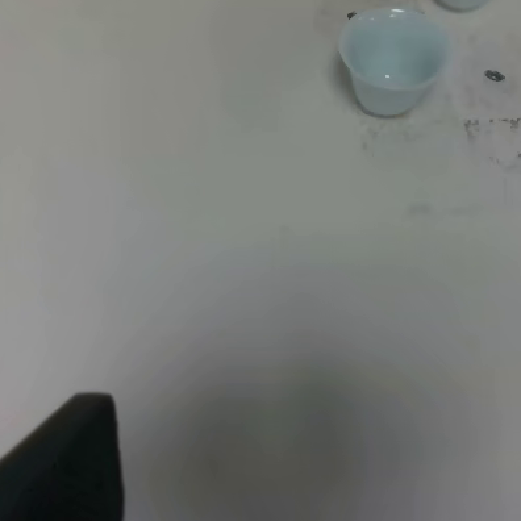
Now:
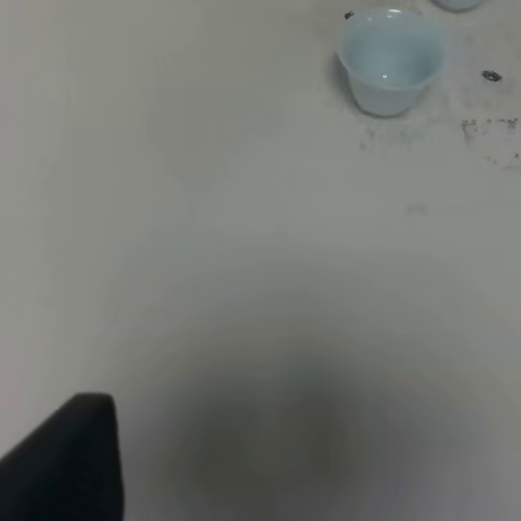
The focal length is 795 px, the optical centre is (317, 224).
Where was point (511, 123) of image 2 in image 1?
[513, 122]
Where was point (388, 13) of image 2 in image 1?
[391, 13]
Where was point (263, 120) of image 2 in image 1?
[266, 120]
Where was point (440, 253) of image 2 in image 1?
[442, 253]
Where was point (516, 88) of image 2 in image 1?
[519, 88]
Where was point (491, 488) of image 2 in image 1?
[493, 489]
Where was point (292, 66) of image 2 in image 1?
[295, 66]
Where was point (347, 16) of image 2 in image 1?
[350, 16]
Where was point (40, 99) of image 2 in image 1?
[43, 99]
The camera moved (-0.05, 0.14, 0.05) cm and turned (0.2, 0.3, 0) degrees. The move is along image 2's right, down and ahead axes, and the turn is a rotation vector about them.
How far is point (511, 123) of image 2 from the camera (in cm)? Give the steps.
Same point in image 1: (513, 122)
Lens distortion: small
Corrected for the turn = (513, 122) rotated by (-0.2, -0.3, 0) degrees = (509, 125)
Disparity in x = 509 - 511 = -2 px, too small to triangulate
Estimated depth ≈ 42.9 cm
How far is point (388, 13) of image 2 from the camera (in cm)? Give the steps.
Same point in image 1: (391, 13)
Lens distortion: small
Corrected for the turn = (391, 13) rotated by (-0.2, -0.3, 0) degrees = (387, 16)
Disparity in y = 16 - 13 = 3 px, too small to triangulate
Estimated depth ≈ 41.0 cm
